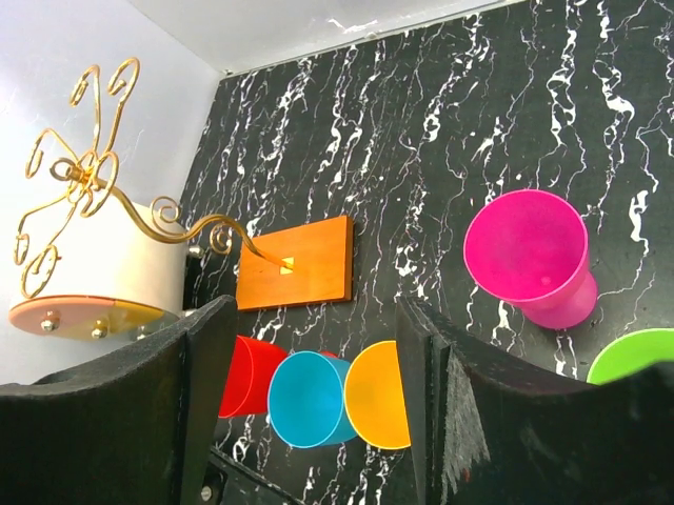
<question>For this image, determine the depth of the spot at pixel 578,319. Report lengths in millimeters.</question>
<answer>roughly 394 mm</answer>
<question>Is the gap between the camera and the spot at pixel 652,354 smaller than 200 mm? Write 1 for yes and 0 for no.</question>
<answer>0</answer>
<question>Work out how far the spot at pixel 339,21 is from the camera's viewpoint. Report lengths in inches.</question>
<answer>roughly 28.1 in</answer>
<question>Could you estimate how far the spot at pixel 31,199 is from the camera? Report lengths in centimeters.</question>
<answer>roughly 71.2 cm</answer>
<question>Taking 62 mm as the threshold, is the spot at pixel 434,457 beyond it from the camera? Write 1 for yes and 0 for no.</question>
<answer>1</answer>
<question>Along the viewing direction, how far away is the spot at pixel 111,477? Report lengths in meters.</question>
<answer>roughly 0.065 m</answer>
